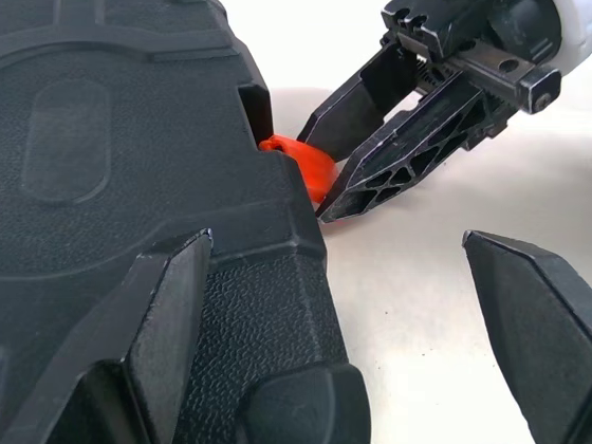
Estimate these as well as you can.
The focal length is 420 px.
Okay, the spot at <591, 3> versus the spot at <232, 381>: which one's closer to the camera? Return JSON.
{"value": "spot at <232, 381>"}
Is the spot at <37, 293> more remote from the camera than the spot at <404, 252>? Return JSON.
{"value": false}
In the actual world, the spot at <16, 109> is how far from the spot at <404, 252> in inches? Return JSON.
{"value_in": 6.0}
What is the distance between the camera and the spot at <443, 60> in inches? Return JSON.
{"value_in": 5.9}
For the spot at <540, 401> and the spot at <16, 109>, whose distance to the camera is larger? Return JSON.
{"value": "spot at <16, 109>"}
